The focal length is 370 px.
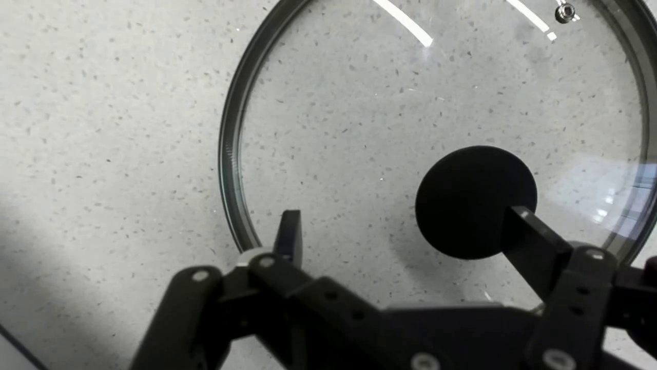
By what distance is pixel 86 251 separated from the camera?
26.0 cm

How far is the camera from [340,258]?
261 mm

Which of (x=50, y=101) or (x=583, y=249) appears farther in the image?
(x=50, y=101)

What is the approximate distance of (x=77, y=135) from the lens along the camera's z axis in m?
0.238

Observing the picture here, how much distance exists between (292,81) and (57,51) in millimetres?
141

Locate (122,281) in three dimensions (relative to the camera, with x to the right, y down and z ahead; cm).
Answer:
(-14.8, 7.1, 26.6)

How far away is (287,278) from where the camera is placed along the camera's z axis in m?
0.103

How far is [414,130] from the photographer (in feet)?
0.775

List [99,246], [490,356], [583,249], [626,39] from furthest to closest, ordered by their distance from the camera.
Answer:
[99,246] > [626,39] > [583,249] > [490,356]

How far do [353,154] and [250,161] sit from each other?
67 mm

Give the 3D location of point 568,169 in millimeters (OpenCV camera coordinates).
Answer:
(154, -7, 243)

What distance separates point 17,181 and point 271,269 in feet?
0.771

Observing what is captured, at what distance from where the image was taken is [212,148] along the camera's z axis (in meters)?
0.240

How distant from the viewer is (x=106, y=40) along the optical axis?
0.730 ft

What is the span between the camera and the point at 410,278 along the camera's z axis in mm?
265

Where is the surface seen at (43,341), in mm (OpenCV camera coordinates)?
(-215, 120, 279)

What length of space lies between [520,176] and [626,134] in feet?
0.388

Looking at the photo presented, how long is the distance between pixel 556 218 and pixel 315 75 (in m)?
0.186

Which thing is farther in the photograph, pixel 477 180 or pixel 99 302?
pixel 99 302

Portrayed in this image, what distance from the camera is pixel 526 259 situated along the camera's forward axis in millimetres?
143

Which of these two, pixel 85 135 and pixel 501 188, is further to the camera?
pixel 85 135

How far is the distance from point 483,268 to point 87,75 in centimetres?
28.6

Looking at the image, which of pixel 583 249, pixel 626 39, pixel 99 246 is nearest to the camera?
pixel 583 249
